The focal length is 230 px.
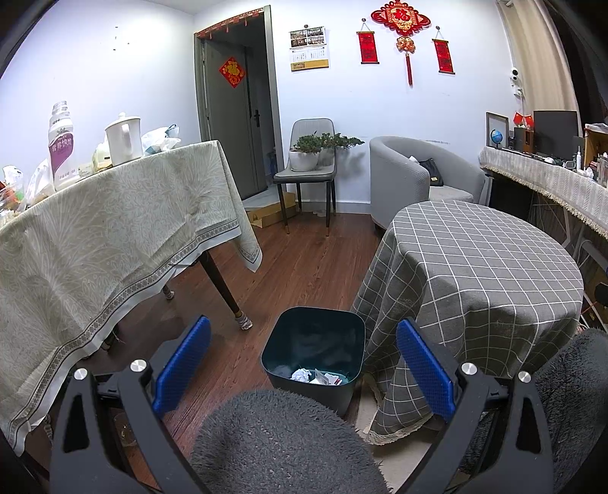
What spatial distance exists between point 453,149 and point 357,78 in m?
0.96

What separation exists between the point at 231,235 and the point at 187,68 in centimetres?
218.4

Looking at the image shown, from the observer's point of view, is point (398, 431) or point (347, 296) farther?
point (347, 296)

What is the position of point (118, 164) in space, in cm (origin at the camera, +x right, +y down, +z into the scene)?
(-41.3, -19.5, 37.5)

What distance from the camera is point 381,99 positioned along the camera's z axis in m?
1.46

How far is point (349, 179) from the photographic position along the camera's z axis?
187.6 centimetres

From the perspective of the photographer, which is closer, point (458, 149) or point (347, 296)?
point (347, 296)

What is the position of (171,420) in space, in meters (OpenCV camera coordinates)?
(-0.434, 0.560, 0.531)

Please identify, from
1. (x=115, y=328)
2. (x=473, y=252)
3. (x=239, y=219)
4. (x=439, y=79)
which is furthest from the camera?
(x=439, y=79)

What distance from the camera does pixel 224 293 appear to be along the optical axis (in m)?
0.81

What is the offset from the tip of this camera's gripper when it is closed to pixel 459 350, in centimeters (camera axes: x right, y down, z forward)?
(23.6, 11.4, 13.6)

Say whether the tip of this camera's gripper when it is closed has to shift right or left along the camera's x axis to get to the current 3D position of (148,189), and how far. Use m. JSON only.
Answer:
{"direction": "left", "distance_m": 0.318}

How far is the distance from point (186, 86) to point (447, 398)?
8.462ft

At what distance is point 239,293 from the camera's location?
3.744 feet

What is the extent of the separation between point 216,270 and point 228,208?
252 mm

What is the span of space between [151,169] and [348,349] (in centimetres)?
69.1

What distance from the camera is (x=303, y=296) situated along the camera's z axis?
42.83 inches

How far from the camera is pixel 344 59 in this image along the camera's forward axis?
1.36 metres

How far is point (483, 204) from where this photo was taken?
137.4cm

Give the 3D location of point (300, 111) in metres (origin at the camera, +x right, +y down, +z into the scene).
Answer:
(-0.012, -1.161, 1.690)

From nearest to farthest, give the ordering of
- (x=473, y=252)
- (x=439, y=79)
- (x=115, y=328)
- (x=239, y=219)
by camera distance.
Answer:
(x=473, y=252), (x=239, y=219), (x=115, y=328), (x=439, y=79)

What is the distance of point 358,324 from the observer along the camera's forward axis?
1.834 ft

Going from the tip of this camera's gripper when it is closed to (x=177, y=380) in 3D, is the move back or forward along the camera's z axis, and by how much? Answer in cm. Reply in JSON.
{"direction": "back", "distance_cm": 5.7}

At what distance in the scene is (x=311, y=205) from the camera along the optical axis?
2060 mm

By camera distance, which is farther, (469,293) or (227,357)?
(227,357)

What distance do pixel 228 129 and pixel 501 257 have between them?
8.815 ft

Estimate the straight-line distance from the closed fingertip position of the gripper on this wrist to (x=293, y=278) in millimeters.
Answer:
1095
